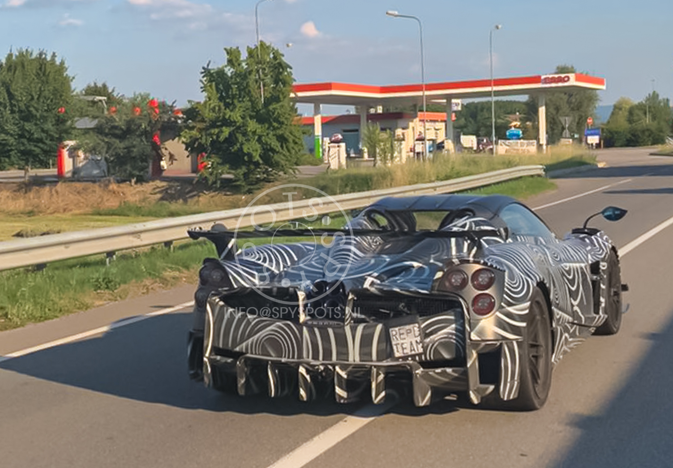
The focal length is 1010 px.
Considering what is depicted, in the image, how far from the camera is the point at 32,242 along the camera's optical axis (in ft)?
41.8

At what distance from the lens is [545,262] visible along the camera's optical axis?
6939 mm

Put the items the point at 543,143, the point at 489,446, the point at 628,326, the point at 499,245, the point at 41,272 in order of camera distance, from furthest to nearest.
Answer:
the point at 543,143
the point at 41,272
the point at 628,326
the point at 499,245
the point at 489,446

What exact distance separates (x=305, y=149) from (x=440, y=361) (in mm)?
39953

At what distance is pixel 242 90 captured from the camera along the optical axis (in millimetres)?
43715

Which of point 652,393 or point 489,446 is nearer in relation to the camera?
point 489,446

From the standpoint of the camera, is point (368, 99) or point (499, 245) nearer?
point (499, 245)

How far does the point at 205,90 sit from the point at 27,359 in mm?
36163

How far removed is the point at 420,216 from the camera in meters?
8.08

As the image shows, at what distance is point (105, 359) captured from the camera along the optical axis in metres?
8.49

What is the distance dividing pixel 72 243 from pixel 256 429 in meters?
7.98

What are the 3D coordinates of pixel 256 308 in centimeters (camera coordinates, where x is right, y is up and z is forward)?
(-49, -46, 622)

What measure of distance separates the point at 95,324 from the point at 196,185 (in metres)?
35.5

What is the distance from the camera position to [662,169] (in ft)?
146

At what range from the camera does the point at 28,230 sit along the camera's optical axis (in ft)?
96.5

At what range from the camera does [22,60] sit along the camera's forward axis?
55.9 m

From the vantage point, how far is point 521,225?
300 inches

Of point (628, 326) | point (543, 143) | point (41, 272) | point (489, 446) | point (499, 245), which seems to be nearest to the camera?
point (489, 446)

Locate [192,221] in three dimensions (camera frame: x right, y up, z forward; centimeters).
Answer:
(-224, 20, 1568)

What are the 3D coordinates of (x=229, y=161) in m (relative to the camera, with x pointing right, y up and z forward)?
(-4.64, 3.17, 43.85)

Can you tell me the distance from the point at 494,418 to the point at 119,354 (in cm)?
378

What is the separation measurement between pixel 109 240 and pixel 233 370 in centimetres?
838

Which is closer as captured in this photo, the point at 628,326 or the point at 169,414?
the point at 169,414
